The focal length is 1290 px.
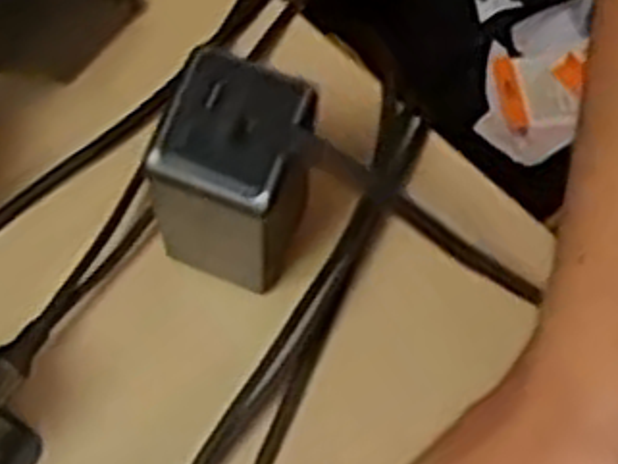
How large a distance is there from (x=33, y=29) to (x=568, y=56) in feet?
2.902

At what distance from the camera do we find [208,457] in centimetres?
52.7

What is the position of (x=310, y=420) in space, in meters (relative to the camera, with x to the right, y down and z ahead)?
(0.001, 0.079, 0.544)

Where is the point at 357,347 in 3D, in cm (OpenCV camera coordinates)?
(2.0, 4.8, 54.8)

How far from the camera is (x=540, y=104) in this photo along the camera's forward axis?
1304 millimetres

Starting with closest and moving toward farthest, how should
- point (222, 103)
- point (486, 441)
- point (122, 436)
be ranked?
point (486, 441) → point (222, 103) → point (122, 436)

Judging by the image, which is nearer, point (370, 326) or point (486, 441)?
point (486, 441)

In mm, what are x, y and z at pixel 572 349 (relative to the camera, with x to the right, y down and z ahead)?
(78, 34, 386)

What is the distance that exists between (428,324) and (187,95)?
16.0 centimetres

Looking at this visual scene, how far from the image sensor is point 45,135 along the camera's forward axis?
58.5 cm

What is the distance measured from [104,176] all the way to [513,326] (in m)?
0.192

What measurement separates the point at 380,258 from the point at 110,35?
16.4 centimetres

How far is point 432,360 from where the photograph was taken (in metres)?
0.549

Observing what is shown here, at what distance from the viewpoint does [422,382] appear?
0.548 m

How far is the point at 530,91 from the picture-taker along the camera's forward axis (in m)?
1.310

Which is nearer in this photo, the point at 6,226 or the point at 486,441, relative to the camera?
the point at 486,441

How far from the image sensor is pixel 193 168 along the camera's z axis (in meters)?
0.446

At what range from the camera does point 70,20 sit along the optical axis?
0.565 meters

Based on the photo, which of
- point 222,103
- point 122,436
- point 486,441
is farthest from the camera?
point 122,436

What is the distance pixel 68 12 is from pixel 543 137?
80.8 centimetres

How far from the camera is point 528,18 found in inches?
53.82

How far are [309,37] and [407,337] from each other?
0.151 metres
